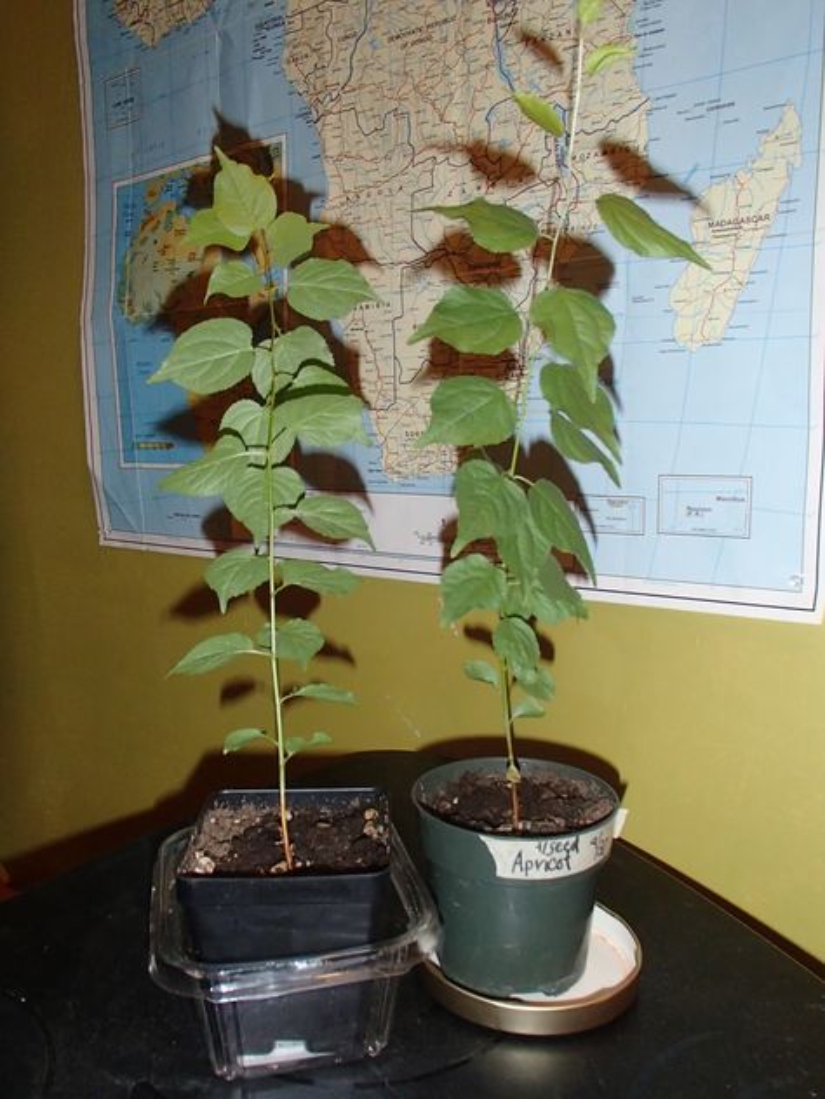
Query: how far away is the potted seedling seen at 275,839 from the camera in this shot
a. 0.665 m
b. 0.347 m
Result: a. 0.665 m
Query: depth of the surface at 789,520 relative to the clear plastic container seen at 296,985, how much more
a. 0.231 m
b. 0.163 m
c. 0.116 m
d. 0.082 m
Result: b. 0.163 m
Query: In terms of depth, which comes first from the camera: the surface at 589,181 or the white paper tag?
a. the white paper tag
b. the surface at 589,181
Result: a. the white paper tag
